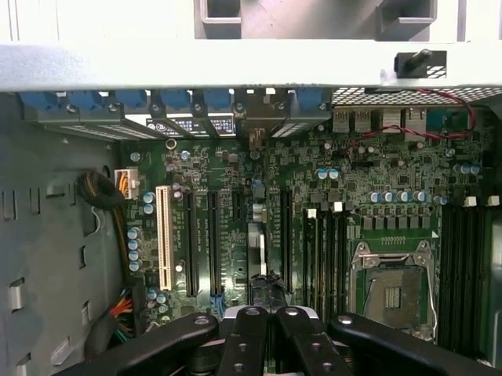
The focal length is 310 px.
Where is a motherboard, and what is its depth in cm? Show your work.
Pixel: (335, 211)
Opposite edges: (128, 230), (452, 225)
Span in pixels = sqrt((452 - 128)^2 + (230 - 225)^2) = 324 px
Physical span ≈ 27.9 cm
Distance = focal length * physical span / span in pixels = 310 * 27.9 / 324 = 26.7 cm
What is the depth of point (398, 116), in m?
0.235
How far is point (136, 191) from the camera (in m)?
0.254
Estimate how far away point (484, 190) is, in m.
0.269
